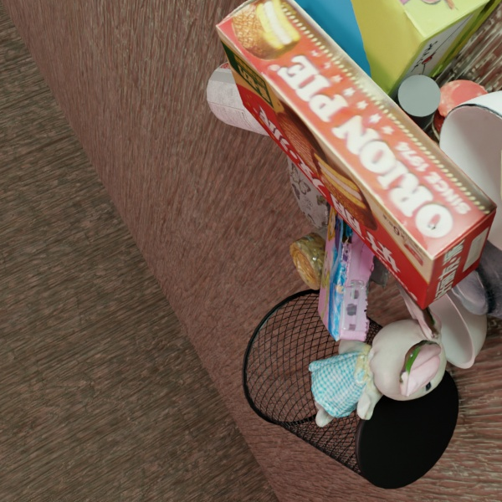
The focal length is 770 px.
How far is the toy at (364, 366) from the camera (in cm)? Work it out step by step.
Edges: (315, 421), (436, 325)
Real size ≈ 14.9 cm
Apparent size = √((436 - 315)² + (421 - 325)²) = 154 px
Depth = focal length × real size / apparent size = 770 × 14.9 / 154 = 74.5 cm
